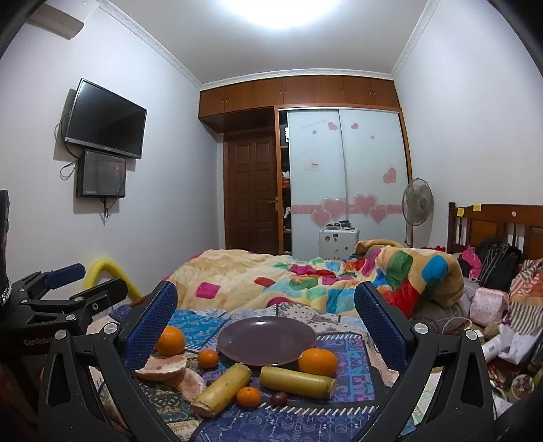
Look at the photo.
[INFO] nearer the camera, pixel (417, 240) or pixel (232, 106): Pixel (417, 240).
[INFO] pixel (103, 319) → pixel (172, 66) length: 2.41m.
[INFO] pixel (267, 57) range from camera: 1.80m.
[INFO] pixel (103, 319) z distance from camera: 0.52m.
[INFO] true distance pixel (275, 175) to pixel (273, 184): 0.13m.
[INFO] pixel (172, 66) depth: 1.65m.
